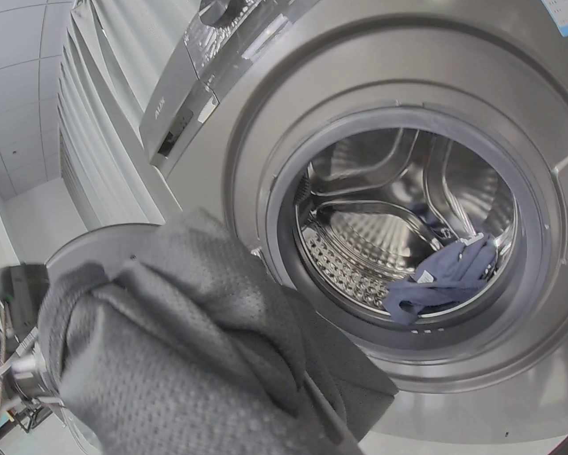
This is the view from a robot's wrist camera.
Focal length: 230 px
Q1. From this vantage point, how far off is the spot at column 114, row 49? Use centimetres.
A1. 102.7 cm

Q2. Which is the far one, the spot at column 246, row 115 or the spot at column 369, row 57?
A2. The spot at column 246, row 115

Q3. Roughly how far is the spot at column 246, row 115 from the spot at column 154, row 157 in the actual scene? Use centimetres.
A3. 21.9 cm

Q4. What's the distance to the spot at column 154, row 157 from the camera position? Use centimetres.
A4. 36.2 cm

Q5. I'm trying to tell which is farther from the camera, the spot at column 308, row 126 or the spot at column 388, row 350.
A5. The spot at column 388, row 350

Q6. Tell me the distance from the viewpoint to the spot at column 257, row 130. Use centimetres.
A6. 25.4 cm

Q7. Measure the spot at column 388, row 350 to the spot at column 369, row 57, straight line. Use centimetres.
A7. 35.3 cm

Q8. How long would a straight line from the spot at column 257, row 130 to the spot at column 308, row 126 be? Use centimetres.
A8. 6.4 cm

